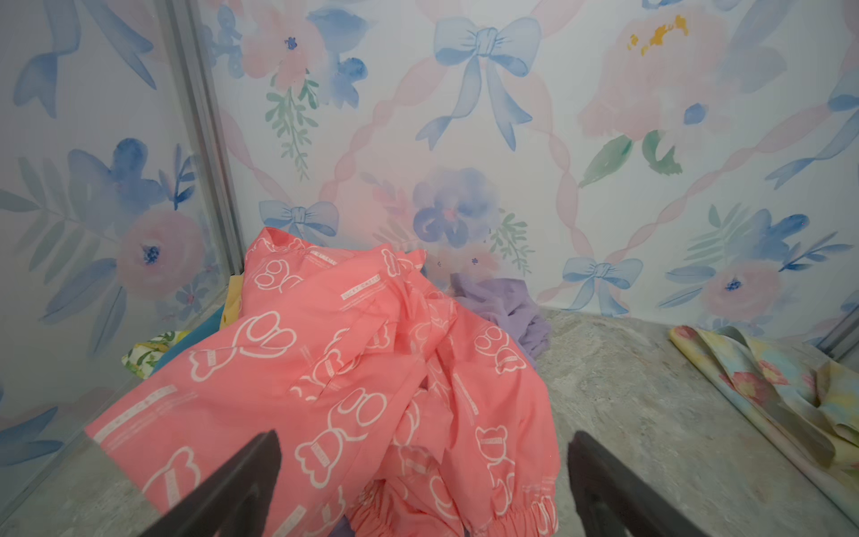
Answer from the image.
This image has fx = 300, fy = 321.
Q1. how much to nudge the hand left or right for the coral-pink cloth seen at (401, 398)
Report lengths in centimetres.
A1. 1.4 cm left

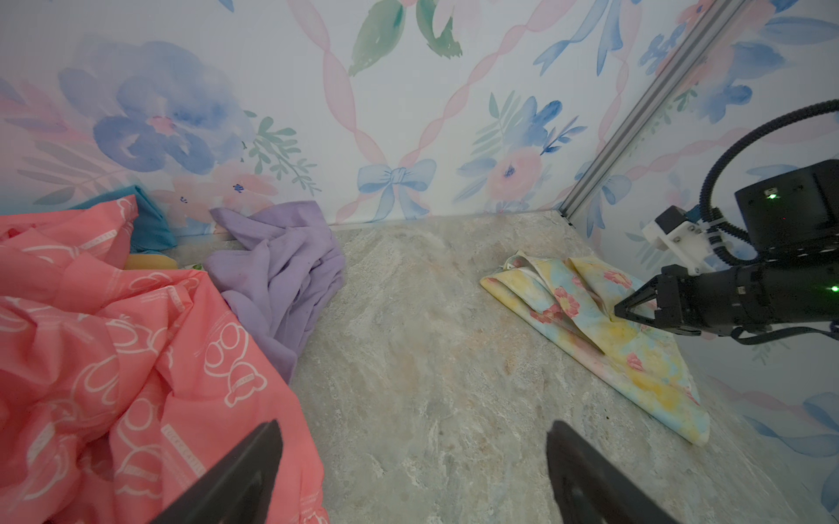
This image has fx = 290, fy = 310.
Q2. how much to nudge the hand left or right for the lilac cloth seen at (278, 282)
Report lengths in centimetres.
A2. 14.0 cm left

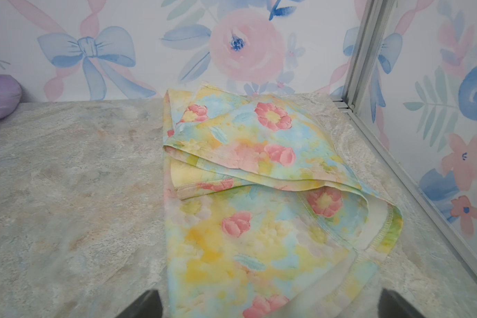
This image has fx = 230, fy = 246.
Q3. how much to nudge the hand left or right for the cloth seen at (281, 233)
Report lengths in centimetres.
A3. 1.3 cm right

